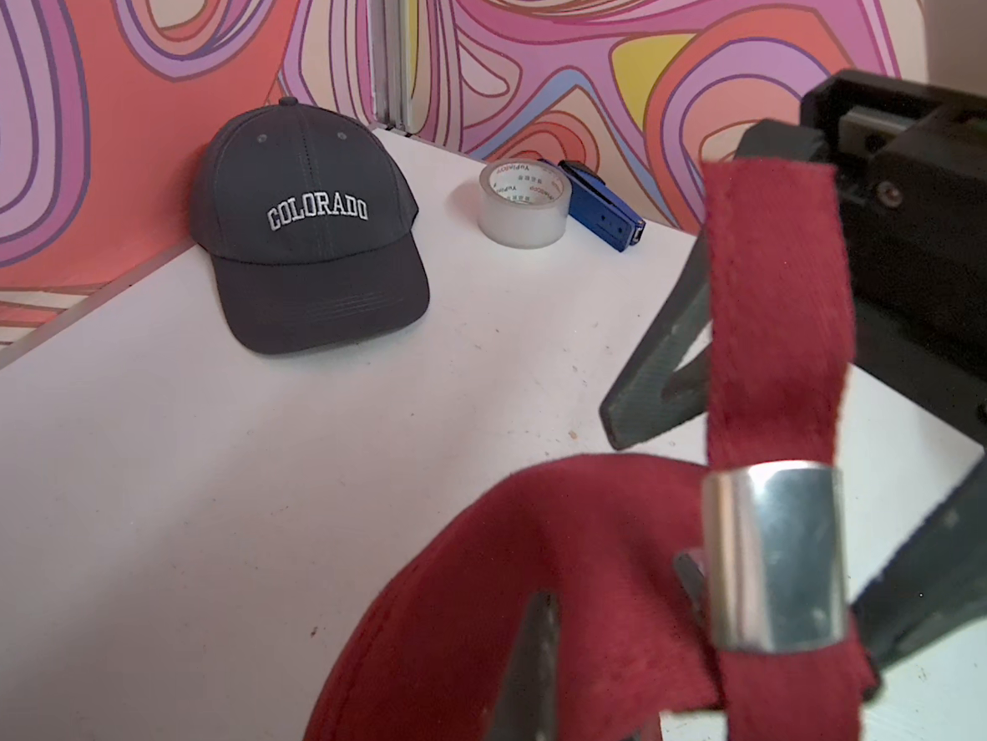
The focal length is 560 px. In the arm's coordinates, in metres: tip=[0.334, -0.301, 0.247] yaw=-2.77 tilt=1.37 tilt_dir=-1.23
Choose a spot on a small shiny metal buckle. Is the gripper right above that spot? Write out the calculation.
Small shiny metal buckle: at (753, 514)
Spot straight below the gripper: below the image
Error right in the image ≈ 0.021 m
Error up in the image ≈ -0.001 m
Image right, in the arm's axes = (cos(yaw), sin(yaw)) = (cos(-2.77), sin(-2.77)) = (-0.932, -0.363)
Image up, in the arm's axes = (-sin(yaw), cos(yaw)) = (0.363, -0.932)
Move = error right * image right + error up * image up = 0.021 * (-0.932, -0.363) + (-0.001) * (0.363, -0.932) = (-0.020, -0.007) m
Target = tip + move = (0.334, -0.301) + (-0.020, -0.007) = (0.314, -0.308) m
Length of the move = sqrt((-0.020)^2 + (-0.007)^2) = 0.021 m
Lined up (within 0.02 m)? 0.021 >= 0.02, so no
